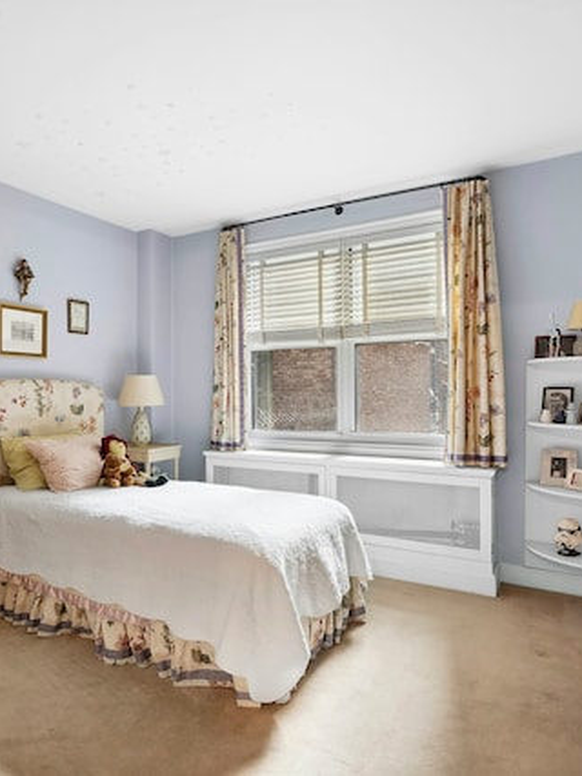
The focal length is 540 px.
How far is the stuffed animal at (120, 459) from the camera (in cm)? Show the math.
Opposite edges: (113, 434), (113, 487)
Real size ≈ 33.1 cm
Size in the image = 487 − 434 = 53 px
Distance from the camera = focal length × real size / size in the image = 540 × 33.1 / 53 = 337.2 cm
